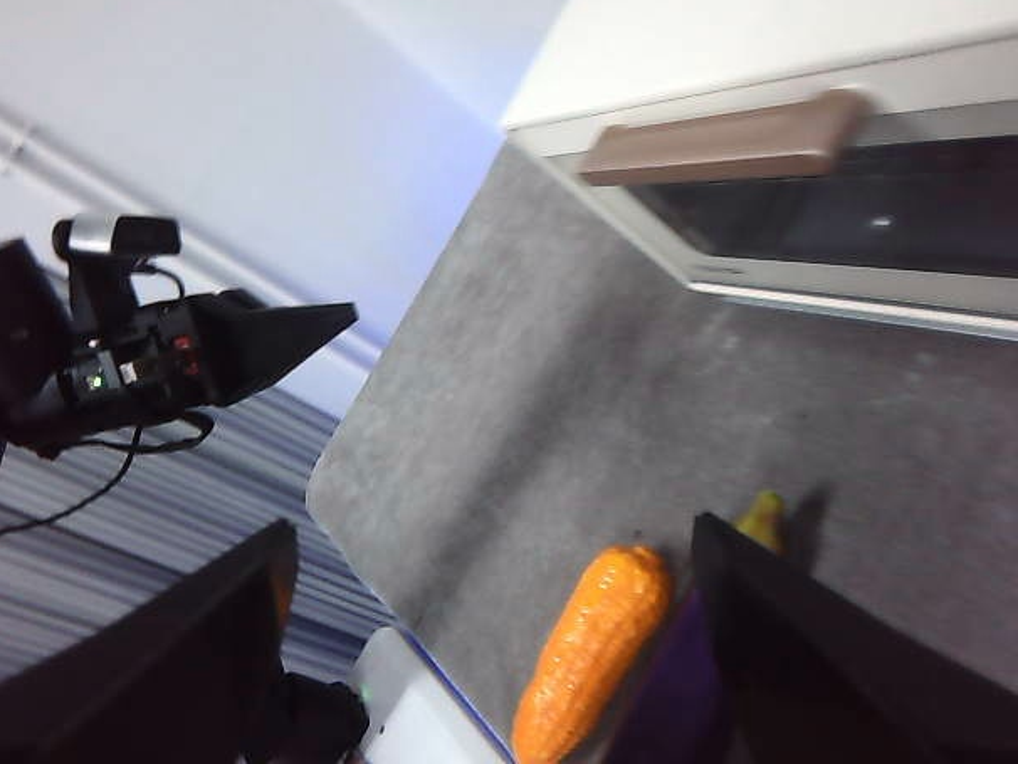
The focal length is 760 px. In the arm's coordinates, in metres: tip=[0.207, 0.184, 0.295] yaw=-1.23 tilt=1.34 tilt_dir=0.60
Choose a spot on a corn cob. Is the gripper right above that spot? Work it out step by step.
Corn cob: at (600, 645)
Going straight down, the gripper lands: below the image
Offset right in the image ≈ -0.164 m
Offset up in the image ≈ 0.131 m
Image right, in the arm's axes = (cos(yaw), sin(yaw)) = (cos(-1.23), sin(-1.23)) = (0.334, -0.942)
Image up, in the arm's axes = (-sin(yaw), cos(yaw)) = (0.942, 0.334)
Move = offset right · image right + offset up · image up = -0.164 · (0.334, -0.942) + 0.131 · (0.942, 0.334) = (0.069, 0.198) m
Goal = tip + move = (0.207, 0.184) + (0.069, 0.198) = (0.276, 0.382) m
Distance to move = √(0.069² + 0.198²) = 0.210 m
Lined up (within 0.02 m)? 0.210 ≥ 0.02, so no
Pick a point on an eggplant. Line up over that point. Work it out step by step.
Eggplant: at (691, 680)
Going straight down, the gripper lands: below the image
Offset right in the image ≈ -0.111 m
Offset up in the image ≈ 0.094 m
Image right, in the arm's axes = (cos(yaw), sin(yaw)) = (cos(-1.23), sin(-1.23)) = (0.334, -0.942)
Image up, in the arm's axes = (-sin(yaw), cos(yaw)) = (0.942, 0.334)
Move = offset right · image right + offset up · image up = -0.111 · (0.334, -0.942) + 0.094 · (0.942, 0.334) = (0.051, 0.136) m
Goal = tip + move = (0.207, 0.184) + (0.051, 0.136) = (0.258, 0.320) m
Distance to move = √(0.051² + 0.136²) = 0.145 m
Lined up to begin with (within 0.02 m)? 0.145 ≥ 0.02, so no
